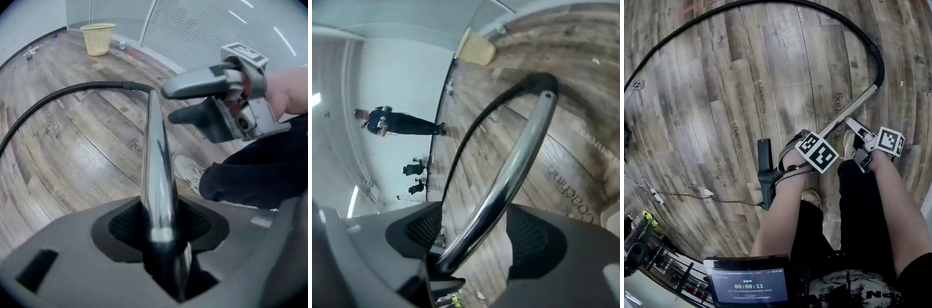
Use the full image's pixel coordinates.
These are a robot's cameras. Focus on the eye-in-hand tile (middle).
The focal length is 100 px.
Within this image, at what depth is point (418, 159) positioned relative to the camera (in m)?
4.051

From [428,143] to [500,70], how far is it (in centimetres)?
358.1

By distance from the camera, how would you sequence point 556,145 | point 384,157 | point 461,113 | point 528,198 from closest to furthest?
point 556,145 < point 528,198 < point 461,113 < point 384,157

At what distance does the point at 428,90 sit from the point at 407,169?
3159mm

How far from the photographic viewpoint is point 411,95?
8.068ft

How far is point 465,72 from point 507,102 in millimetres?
1073

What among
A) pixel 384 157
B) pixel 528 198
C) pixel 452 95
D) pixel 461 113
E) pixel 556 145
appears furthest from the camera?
pixel 384 157

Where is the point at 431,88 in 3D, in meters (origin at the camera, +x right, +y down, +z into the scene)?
(-0.956, -1.794, 2.463)

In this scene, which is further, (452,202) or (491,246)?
(452,202)

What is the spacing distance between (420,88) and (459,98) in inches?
77.55

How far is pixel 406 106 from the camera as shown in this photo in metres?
2.608

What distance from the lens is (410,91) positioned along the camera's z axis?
2365 mm

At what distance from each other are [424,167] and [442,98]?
2.805 m

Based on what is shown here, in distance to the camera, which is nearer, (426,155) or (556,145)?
(556,145)

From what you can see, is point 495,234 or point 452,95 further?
point 452,95

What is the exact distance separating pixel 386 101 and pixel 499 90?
10.862 ft

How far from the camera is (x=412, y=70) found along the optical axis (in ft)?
6.482

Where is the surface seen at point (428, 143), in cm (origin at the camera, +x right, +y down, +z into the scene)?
(-140.9, -37.8, 371.3)

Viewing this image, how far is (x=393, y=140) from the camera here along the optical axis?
126.07 inches

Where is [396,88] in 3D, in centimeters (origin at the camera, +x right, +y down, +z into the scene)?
(-192.0, -178.0, 218.5)

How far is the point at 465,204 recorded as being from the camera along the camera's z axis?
78.5 centimetres

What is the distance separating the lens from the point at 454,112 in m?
1.318

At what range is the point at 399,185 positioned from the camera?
15.476 feet
